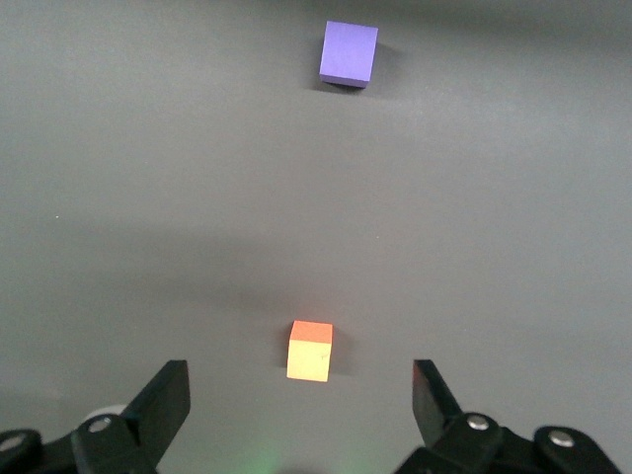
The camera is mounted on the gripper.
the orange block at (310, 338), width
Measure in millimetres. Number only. 60
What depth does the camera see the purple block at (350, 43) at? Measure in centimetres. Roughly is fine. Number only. 45
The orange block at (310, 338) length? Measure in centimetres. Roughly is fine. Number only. 8
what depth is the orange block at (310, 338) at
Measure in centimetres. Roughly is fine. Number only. 56
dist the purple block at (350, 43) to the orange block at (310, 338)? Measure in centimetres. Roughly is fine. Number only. 39
